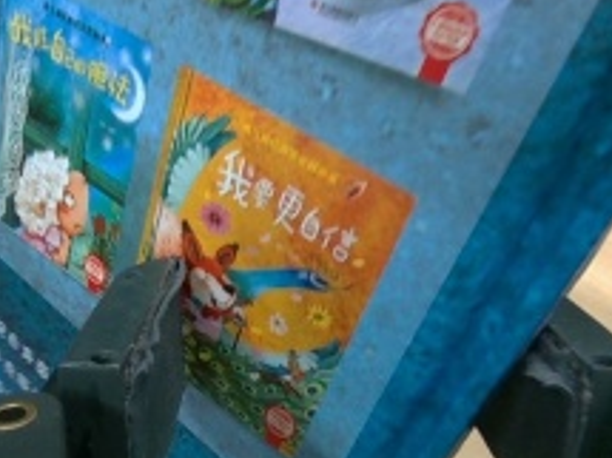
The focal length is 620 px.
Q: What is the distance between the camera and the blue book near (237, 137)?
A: roughly 84 mm
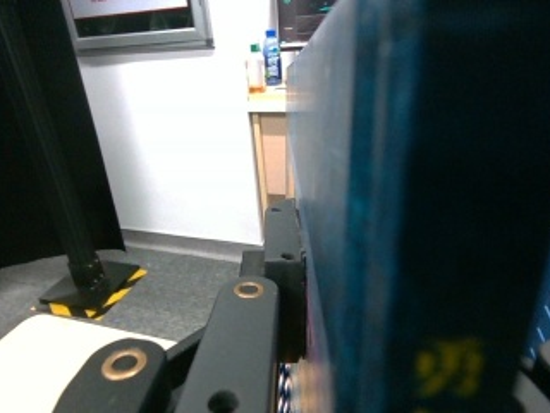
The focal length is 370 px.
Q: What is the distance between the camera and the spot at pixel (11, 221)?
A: roughly 1482 mm
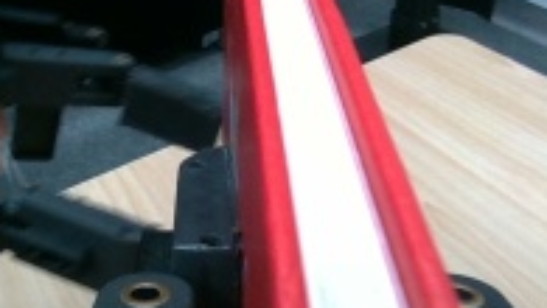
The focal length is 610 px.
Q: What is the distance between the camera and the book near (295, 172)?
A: roughly 65 mm
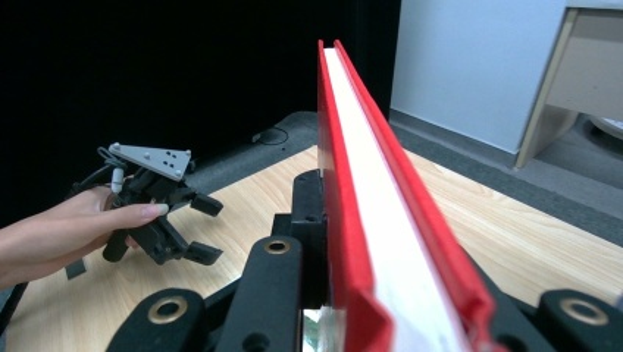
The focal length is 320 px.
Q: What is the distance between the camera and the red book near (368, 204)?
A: roughly 65 mm
